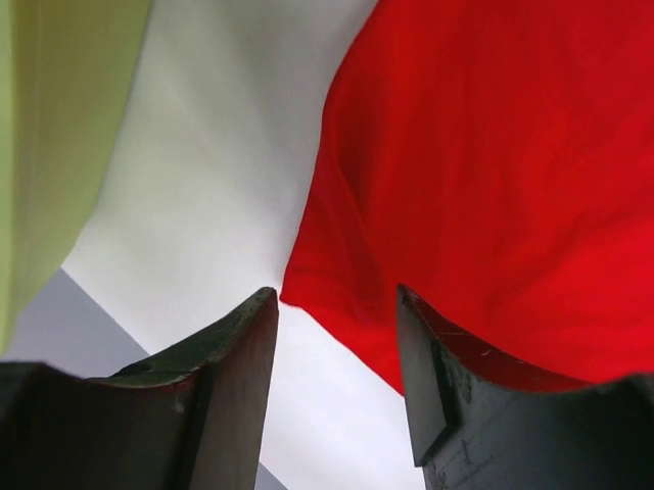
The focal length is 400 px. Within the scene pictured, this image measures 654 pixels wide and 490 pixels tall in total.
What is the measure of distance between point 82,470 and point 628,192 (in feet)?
0.516

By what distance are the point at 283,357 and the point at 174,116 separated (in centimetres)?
15.0

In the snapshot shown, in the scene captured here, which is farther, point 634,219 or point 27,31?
point 634,219

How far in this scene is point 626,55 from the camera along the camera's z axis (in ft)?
0.356

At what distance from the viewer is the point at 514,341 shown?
18.2cm

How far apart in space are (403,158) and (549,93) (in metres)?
0.050

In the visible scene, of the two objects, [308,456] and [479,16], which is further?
[308,456]

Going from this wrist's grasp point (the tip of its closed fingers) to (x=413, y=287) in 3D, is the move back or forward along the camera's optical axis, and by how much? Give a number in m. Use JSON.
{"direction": "forward", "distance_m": 0.030}

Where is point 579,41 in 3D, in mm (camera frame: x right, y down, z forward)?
(69, -57, 110)

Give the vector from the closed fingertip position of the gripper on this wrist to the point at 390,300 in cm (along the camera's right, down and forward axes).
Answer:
(2.7, 0.7, 3.8)

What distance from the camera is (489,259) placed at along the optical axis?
160 mm

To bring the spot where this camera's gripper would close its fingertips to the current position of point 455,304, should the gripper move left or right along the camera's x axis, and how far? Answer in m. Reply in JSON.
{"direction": "right", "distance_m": 0.054}

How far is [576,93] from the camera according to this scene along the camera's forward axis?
4.62 inches

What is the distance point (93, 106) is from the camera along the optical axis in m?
0.139

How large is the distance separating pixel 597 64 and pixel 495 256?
0.241 ft

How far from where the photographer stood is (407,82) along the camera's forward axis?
0.424 ft

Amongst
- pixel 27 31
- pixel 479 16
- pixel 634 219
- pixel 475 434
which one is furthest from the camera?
pixel 634 219

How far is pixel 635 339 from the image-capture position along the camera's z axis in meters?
0.162

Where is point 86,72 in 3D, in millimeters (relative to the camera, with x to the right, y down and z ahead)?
(-77, -54, 123)

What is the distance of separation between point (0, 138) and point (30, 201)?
0.032m

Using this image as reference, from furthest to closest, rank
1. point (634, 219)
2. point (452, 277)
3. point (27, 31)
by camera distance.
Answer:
point (452, 277), point (634, 219), point (27, 31)

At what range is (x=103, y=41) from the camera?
12.4cm

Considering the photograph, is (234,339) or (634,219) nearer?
(234,339)

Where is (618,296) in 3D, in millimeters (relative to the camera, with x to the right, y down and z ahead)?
(111, 20, 152)

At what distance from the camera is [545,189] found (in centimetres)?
13.7

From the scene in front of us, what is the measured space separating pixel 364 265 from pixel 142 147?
4.48 inches

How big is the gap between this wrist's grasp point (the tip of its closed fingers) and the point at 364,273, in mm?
36
